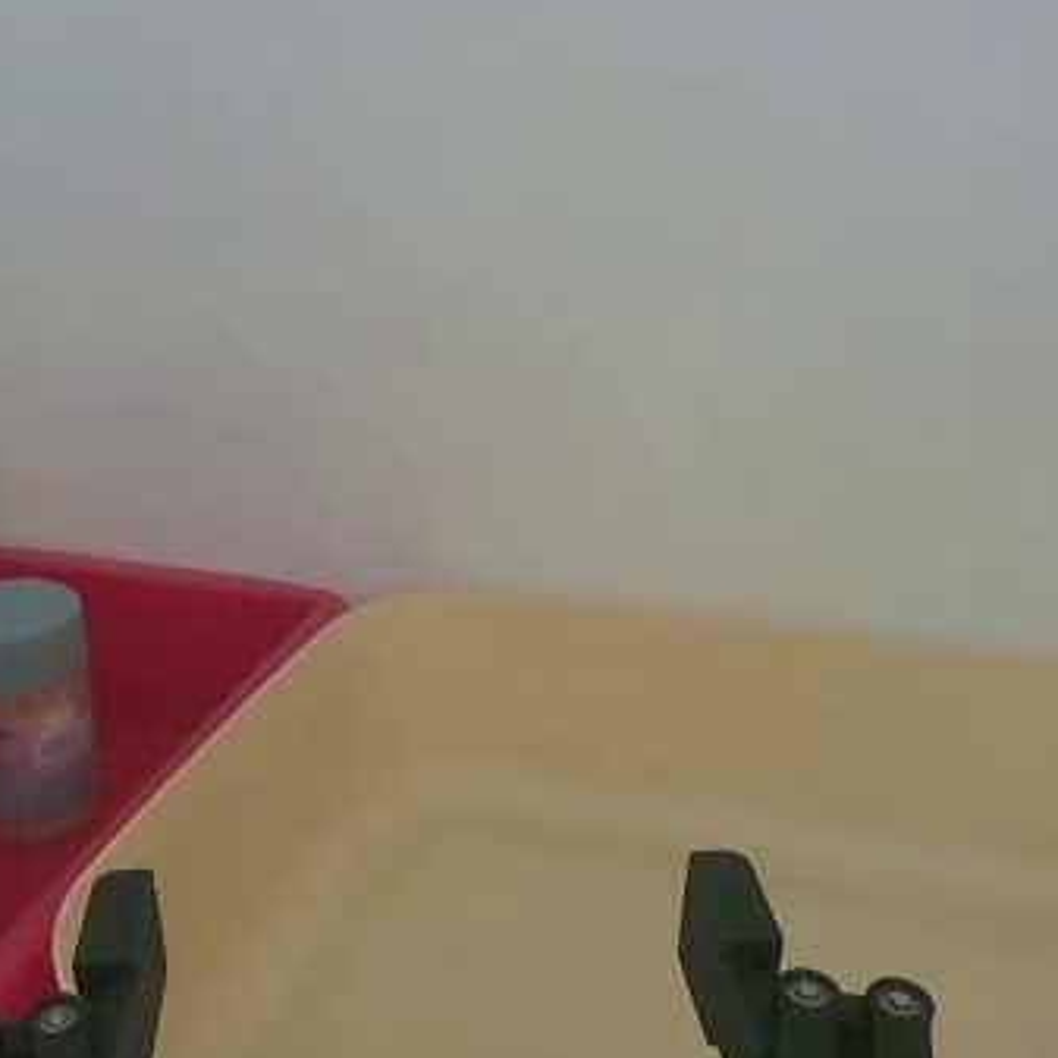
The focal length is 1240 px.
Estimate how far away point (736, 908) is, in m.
0.163
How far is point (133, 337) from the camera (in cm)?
44.9
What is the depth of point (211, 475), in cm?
46.3
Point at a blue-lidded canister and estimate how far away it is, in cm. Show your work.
Position in the image: (7, 635)
Edges: (0, 581), (39, 835)
Apparent size = sqrt((39 - 0)**2 + (835 - 581)**2) = 257 px
True size ~ 8.7 cm
Distance = focal length * true size / apparent size = 1240 * 8.7 / 257 = 42.0 cm
